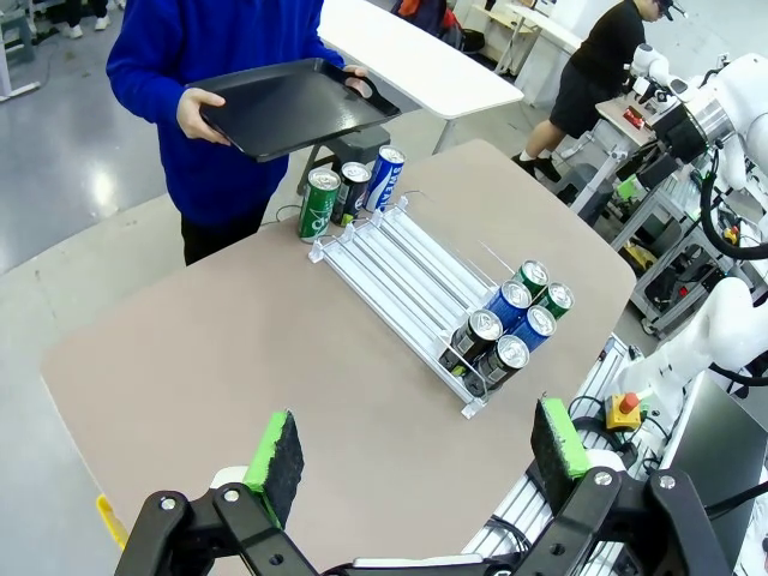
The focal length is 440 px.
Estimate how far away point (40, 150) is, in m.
1.776
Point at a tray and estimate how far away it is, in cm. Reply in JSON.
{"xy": [283, 108], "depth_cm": 72.4}
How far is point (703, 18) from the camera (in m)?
2.510
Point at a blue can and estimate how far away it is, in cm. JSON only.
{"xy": [537, 324], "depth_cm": 60.9}
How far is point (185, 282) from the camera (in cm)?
63.5
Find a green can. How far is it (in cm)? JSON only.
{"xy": [532, 273], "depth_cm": 66.7}
